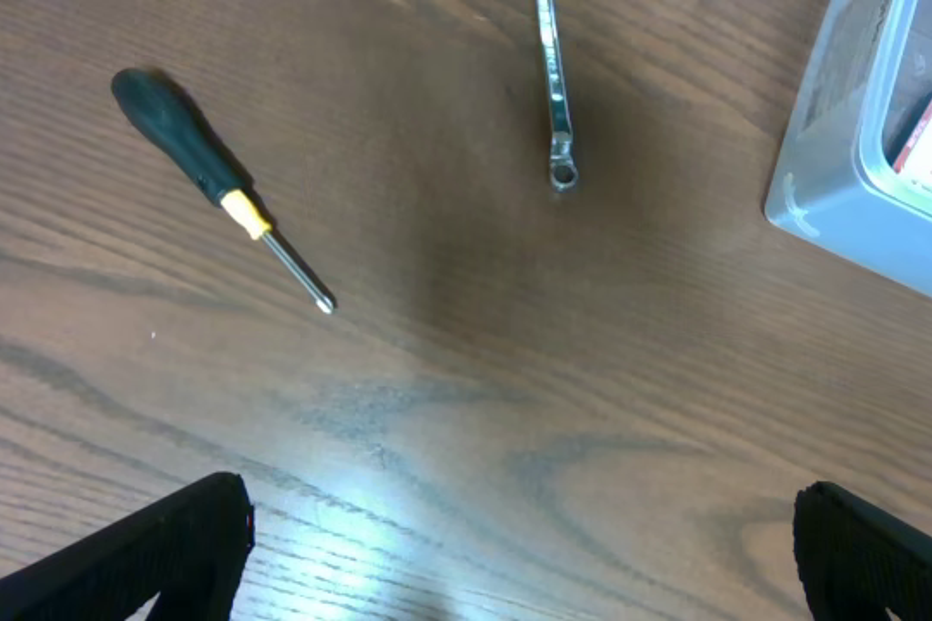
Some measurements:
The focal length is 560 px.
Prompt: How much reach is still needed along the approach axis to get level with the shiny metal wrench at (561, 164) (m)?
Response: 0.233 meters.

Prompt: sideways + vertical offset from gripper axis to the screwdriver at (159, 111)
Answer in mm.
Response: Left 172 millimeters, then up 41 millimeters.

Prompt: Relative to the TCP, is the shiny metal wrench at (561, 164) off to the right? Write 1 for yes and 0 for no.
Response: 1

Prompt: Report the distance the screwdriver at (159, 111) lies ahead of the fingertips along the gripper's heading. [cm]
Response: 20.6 centimeters.

